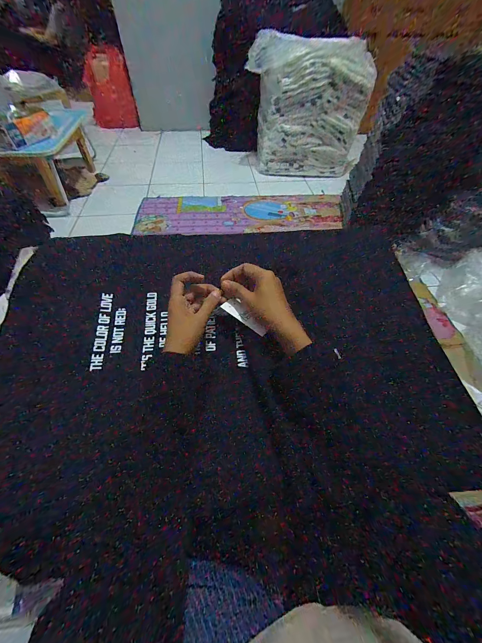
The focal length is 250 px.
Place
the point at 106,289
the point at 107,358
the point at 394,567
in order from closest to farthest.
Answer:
the point at 394,567
the point at 107,358
the point at 106,289

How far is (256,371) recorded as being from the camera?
38.0 cm

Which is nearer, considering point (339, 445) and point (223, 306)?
point (339, 445)

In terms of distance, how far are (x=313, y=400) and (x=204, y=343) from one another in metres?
0.183

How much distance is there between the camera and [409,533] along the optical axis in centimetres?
25.2

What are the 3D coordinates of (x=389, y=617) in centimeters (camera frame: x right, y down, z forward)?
(13.8, 27.5, 23.1)

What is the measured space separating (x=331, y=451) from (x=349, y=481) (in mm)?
36

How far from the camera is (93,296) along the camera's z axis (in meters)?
0.403

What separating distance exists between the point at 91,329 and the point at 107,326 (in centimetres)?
2.3

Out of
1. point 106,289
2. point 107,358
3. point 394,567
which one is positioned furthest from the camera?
point 106,289

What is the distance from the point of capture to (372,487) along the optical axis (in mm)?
285

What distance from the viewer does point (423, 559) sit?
238 millimetres

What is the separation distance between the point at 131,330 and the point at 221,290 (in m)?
0.159

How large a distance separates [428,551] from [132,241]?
56.3 centimetres

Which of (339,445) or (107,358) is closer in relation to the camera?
(339,445)

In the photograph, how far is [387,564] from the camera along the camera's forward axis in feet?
0.824

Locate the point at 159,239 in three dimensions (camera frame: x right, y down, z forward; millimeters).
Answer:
(-148, -150, 453)

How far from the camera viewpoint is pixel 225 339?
1.306 ft

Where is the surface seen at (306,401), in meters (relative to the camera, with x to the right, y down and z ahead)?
(0.092, 0.113, 0.350)

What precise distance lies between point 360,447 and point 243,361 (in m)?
0.188

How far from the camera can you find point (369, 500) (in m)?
0.282

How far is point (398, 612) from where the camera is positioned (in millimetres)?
230
